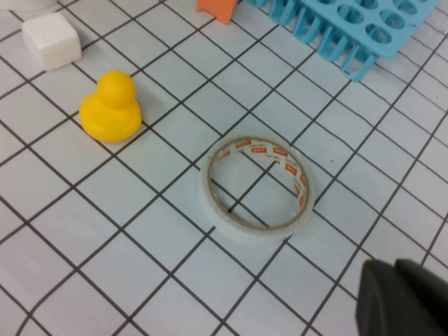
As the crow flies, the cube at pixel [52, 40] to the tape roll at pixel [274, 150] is 20 cm.
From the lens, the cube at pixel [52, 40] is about 34 cm away.
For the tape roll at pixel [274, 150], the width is 9 cm.
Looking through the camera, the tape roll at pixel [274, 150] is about 36 cm away.
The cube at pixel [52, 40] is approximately 4 cm in width.
